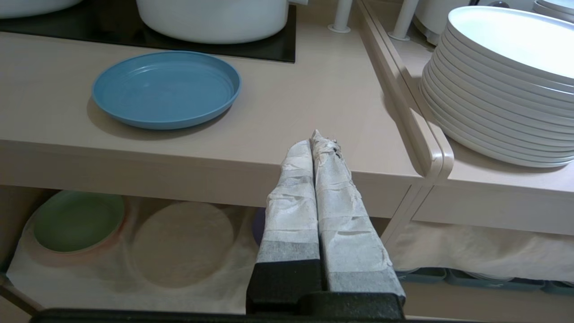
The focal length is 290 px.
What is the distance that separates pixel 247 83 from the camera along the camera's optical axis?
46.6cm

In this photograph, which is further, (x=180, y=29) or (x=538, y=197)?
(x=180, y=29)

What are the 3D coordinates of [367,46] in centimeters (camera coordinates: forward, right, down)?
(61.7, 16.8, -24.9)

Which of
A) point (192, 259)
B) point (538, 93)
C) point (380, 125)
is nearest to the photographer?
point (538, 93)

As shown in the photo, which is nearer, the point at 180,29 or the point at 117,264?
the point at 180,29

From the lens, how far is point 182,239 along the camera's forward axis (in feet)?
2.34

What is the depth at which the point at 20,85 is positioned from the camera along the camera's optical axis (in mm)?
400

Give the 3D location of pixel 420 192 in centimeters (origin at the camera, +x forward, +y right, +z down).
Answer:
(38.1, 17.4, 4.0)

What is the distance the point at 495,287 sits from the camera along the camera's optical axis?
0.83 meters

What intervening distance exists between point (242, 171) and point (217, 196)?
0.07 m

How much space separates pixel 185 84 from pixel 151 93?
5.2 centimetres

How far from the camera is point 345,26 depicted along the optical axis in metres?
0.66

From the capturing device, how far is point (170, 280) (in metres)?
0.66

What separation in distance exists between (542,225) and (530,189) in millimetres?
102

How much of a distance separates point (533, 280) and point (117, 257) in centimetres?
112.2

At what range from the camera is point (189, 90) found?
1.425 feet

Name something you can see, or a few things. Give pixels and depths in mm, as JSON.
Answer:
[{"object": "shelf", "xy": [190, 298], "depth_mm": 659}]

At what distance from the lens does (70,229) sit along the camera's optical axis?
0.72 meters
